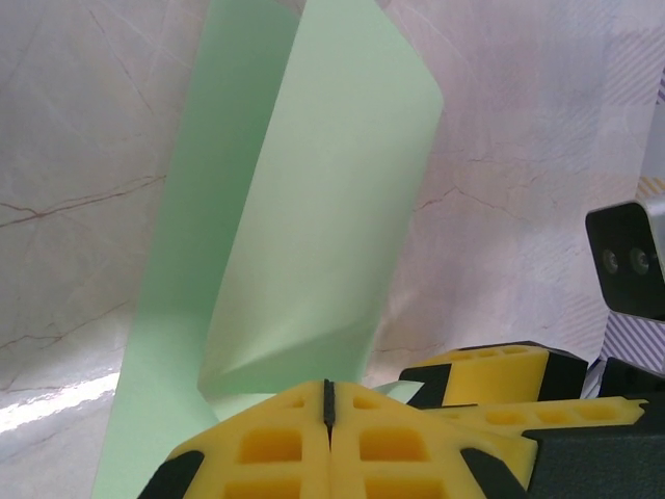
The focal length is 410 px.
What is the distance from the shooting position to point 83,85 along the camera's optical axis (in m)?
0.09

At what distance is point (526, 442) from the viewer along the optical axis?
0.317 feet

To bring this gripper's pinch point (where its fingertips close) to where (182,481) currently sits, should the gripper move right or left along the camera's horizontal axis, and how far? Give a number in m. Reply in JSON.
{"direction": "left", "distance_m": 0.020}

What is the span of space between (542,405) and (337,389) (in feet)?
0.22

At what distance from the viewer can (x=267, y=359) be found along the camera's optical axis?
139 millimetres

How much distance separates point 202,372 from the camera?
4.85 inches

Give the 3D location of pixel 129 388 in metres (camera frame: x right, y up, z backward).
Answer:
(-0.053, -0.037, -0.109)

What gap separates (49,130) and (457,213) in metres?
0.17

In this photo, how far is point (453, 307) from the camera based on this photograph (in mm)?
225

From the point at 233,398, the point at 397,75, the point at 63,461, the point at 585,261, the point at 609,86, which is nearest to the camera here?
the point at 63,461

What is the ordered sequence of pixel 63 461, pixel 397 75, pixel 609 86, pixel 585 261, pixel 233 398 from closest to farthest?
pixel 63 461, pixel 233 398, pixel 397 75, pixel 609 86, pixel 585 261

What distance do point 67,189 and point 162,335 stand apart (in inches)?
1.78

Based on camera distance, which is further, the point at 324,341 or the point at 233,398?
the point at 324,341

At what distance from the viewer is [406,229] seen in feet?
0.59

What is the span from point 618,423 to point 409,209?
0.345ft

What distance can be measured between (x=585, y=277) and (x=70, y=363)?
441mm

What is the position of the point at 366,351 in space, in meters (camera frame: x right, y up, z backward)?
(0.017, -0.044, -0.178)

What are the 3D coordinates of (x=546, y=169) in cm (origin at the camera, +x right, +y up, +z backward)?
(14.8, 5.5, -27.4)

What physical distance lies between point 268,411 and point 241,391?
64 millimetres

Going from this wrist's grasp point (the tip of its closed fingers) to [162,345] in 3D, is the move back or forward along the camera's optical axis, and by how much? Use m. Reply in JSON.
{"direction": "forward", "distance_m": 0.020}

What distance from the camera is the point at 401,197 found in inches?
6.74

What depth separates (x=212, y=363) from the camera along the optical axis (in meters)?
0.12

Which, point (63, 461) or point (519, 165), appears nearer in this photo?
point (63, 461)

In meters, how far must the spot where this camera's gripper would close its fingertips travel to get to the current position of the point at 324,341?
0.07

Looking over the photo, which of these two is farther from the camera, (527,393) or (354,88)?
(527,393)

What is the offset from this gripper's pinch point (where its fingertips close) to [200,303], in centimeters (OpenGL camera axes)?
(-3.8, 2.0, -2.6)

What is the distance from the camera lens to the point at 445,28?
0.17 m
